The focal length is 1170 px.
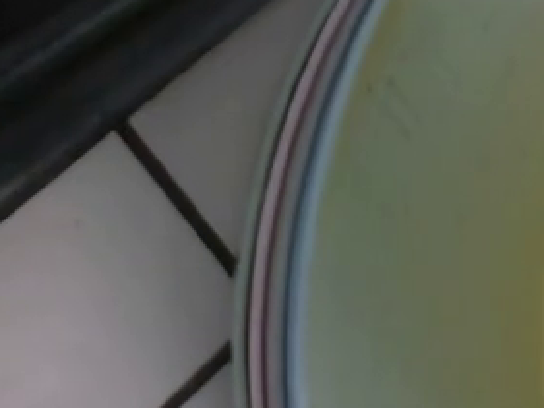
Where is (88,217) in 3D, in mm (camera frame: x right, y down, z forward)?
(-35, 3, 224)

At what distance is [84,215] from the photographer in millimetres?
224

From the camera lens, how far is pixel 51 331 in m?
0.22

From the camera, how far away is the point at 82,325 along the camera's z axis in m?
0.22

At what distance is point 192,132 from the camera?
0.772 ft

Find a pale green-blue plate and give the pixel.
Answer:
[440, 263]

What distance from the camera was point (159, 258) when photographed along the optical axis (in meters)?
0.23

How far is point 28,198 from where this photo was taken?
0.706 ft

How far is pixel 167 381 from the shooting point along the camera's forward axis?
23.0cm

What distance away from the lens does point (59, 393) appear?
21.9 cm
